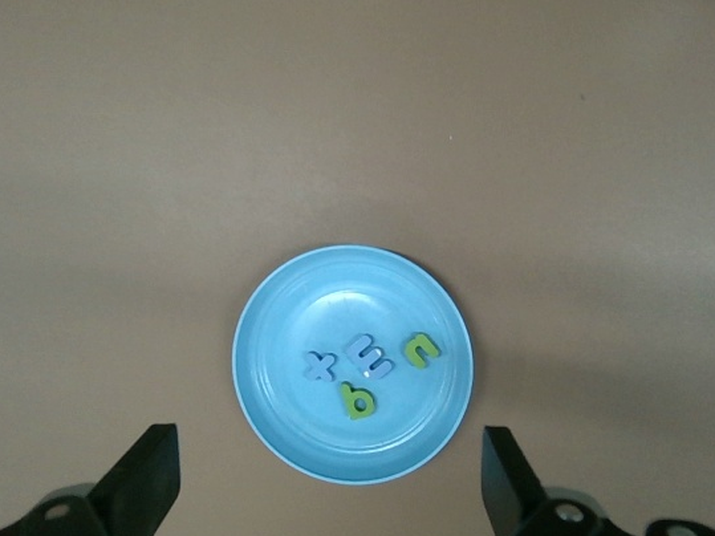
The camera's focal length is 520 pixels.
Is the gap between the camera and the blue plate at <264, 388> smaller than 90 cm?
Yes
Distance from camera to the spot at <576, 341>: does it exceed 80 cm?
No
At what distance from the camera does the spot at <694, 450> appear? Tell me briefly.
The depth at the spot at <694, 450> is 41.6 cm.
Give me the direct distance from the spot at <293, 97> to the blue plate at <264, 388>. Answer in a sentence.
A string stretched from the spot at <293, 97> to the blue plate at <264, 388> would measure 25.1 cm.
